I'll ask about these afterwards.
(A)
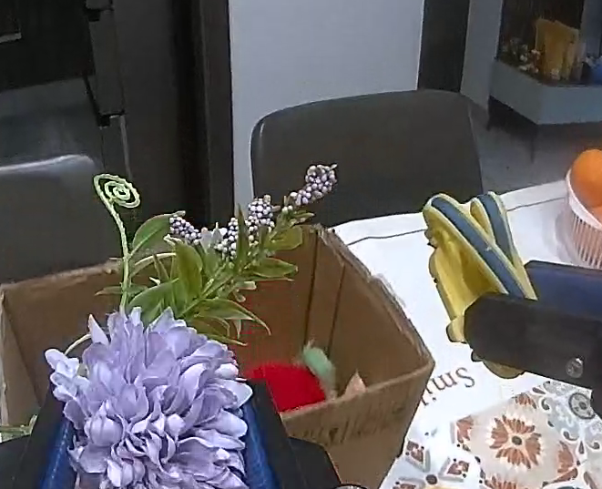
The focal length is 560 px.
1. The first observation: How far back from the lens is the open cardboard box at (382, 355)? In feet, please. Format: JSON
{"estimate_ft": 1.2}
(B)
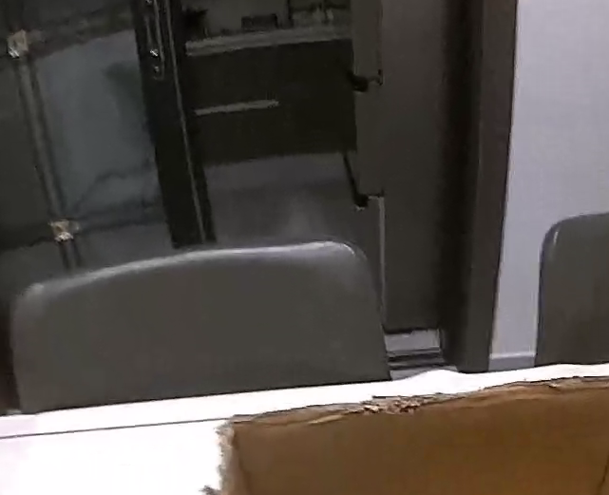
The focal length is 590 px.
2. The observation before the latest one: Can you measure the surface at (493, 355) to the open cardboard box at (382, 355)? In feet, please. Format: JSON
{"estimate_ft": 0.7}
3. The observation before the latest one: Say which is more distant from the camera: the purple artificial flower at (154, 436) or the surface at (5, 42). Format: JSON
{"estimate": "surface at (5, 42)"}
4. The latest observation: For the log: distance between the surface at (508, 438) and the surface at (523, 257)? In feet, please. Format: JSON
{"estimate_ft": 3.9}
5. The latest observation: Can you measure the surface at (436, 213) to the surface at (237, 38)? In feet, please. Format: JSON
{"estimate_ft": 6.2}
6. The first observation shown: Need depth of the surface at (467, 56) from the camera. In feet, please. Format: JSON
{"estimate_ft": 9.5}
